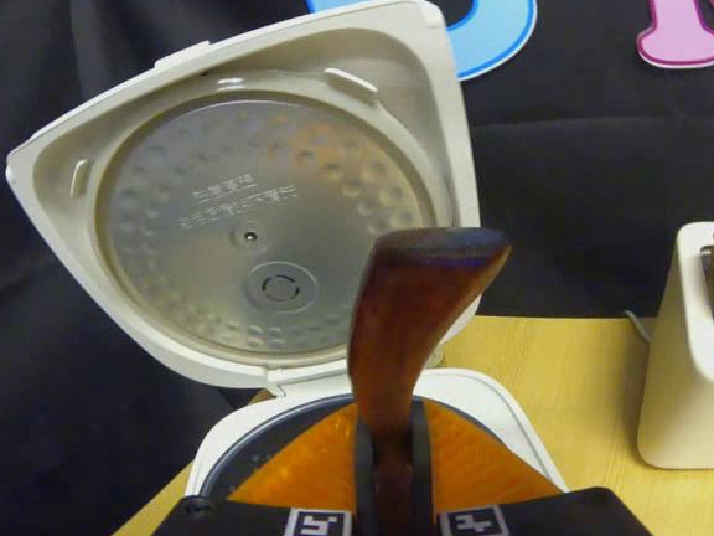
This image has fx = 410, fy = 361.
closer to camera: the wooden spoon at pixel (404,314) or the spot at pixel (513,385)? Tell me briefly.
Going with the wooden spoon at pixel (404,314).
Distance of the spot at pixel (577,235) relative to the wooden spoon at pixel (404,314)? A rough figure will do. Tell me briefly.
Roughly 19 inches.
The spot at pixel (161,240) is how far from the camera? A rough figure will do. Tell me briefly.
Depth: 7 inches.
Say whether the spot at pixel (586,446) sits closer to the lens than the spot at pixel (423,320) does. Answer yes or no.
No
